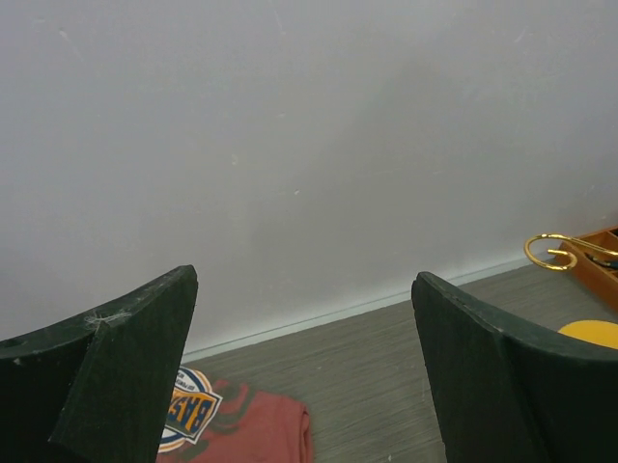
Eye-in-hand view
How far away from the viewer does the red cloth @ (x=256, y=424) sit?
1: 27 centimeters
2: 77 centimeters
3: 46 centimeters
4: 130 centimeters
3

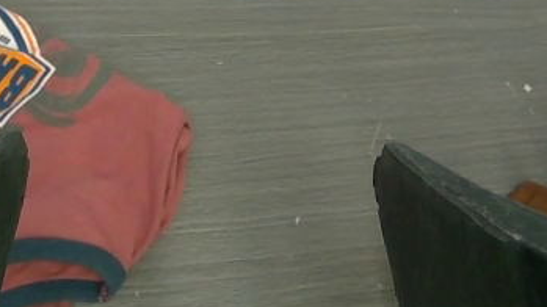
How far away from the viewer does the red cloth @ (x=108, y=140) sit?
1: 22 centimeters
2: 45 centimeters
2

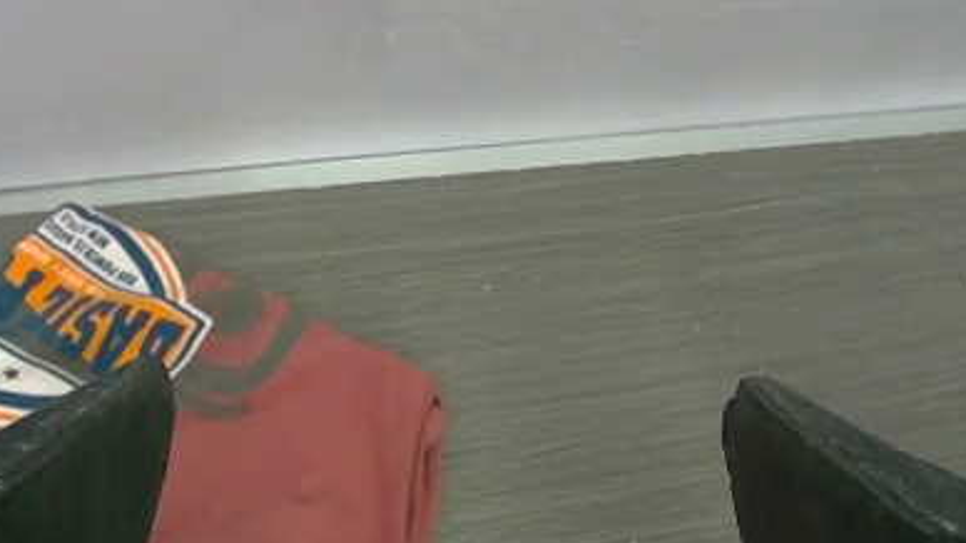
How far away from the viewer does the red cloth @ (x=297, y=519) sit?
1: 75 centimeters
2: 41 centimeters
2

